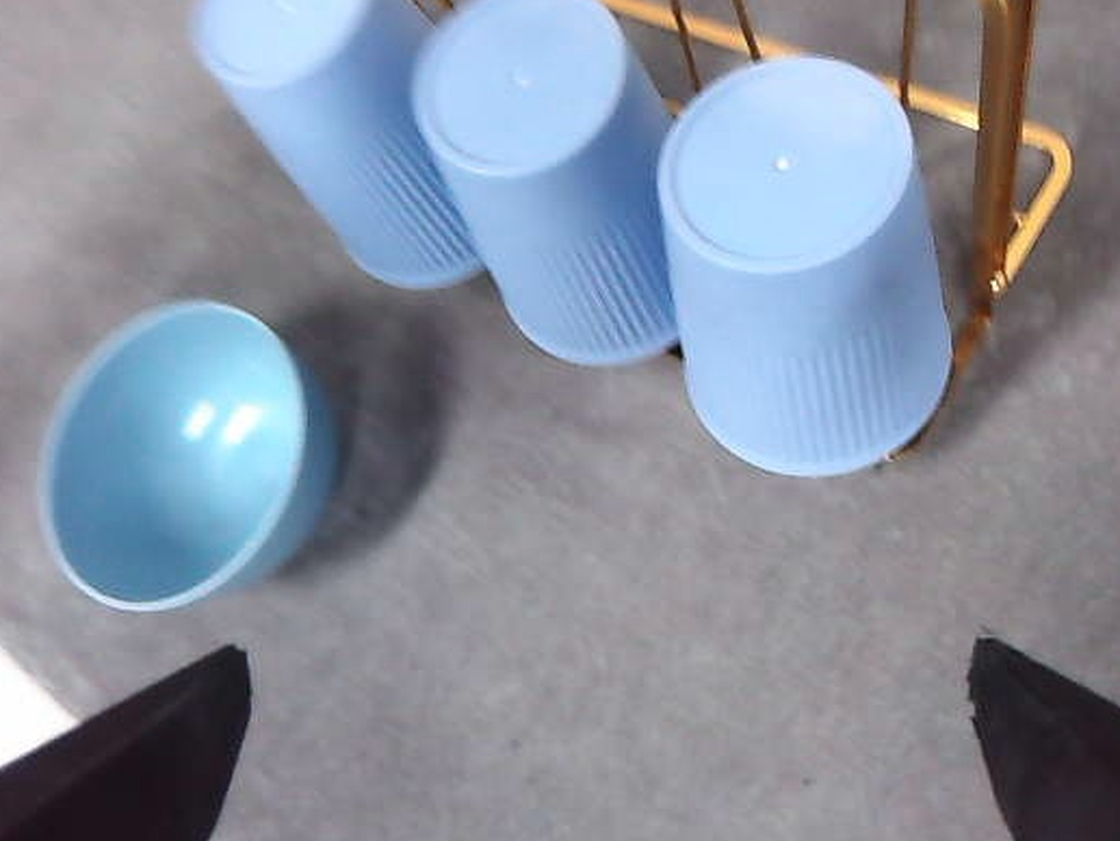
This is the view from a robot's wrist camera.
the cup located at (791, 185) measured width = 6.1cm.
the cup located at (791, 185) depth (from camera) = 21.3cm.
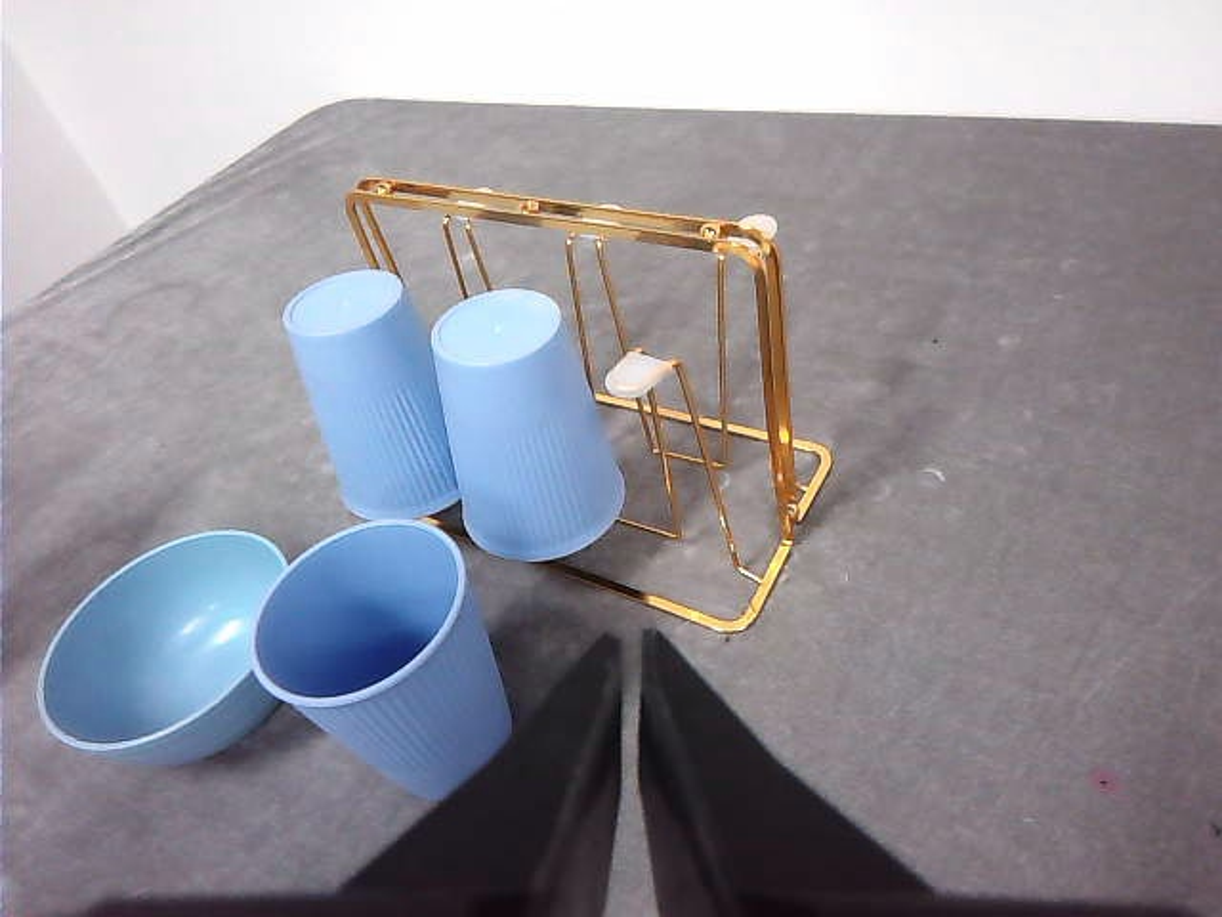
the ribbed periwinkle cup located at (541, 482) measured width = 6.6cm.
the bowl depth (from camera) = 43.2cm.
